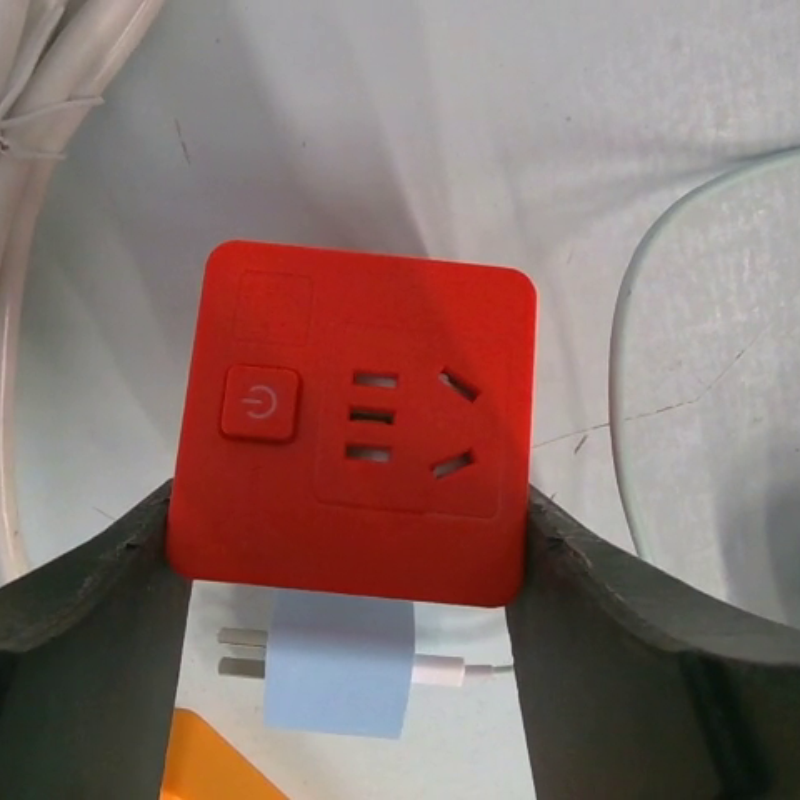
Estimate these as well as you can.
Question: For my lab report, what is the width of the red cube socket? Use centimeters.
Answer: Approx. 5.8 cm

Question: Give the depth of the red cube socket relative to the camera. Use centimeters.
Answer: Approx. 11.7 cm

